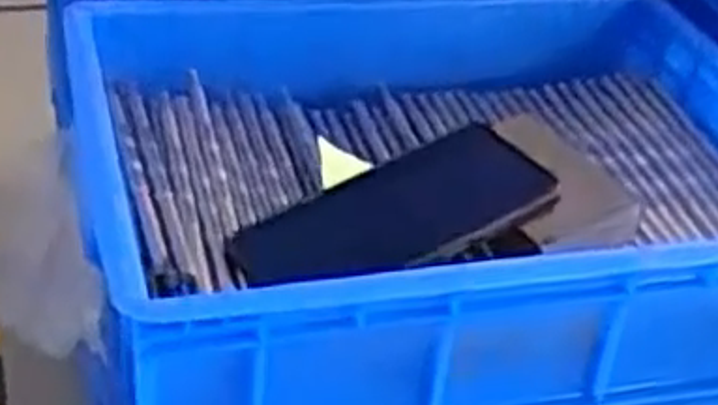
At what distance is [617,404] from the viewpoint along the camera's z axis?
0.618m

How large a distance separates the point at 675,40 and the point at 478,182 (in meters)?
0.261

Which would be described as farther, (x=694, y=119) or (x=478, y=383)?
(x=694, y=119)

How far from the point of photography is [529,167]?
0.601 meters

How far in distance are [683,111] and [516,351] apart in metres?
0.233

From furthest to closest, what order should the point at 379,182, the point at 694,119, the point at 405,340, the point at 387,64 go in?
the point at 387,64
the point at 694,119
the point at 379,182
the point at 405,340

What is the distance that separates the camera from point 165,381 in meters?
0.523

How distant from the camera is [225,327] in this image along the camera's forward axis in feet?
1.648

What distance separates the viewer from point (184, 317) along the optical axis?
489 mm

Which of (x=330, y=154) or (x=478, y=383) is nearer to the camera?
(x=478, y=383)

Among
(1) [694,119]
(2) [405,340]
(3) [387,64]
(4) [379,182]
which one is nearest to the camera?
(2) [405,340]

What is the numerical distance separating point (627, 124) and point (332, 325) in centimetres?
29.4

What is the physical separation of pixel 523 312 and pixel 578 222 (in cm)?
6.5

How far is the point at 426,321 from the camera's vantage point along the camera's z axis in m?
0.545

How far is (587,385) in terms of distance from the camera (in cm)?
60.8

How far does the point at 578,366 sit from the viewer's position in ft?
1.959

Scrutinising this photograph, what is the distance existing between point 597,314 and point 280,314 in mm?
168

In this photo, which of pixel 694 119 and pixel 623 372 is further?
pixel 694 119

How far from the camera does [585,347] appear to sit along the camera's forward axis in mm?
591

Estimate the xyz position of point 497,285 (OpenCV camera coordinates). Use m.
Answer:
(0.065, 0.039, 0.538)

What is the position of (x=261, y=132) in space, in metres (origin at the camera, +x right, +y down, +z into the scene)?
(-0.058, -0.042, 0.689)

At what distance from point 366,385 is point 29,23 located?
1.271 m

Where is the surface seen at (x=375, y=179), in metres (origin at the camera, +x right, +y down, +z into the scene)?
(0.009, -0.012, 0.608)
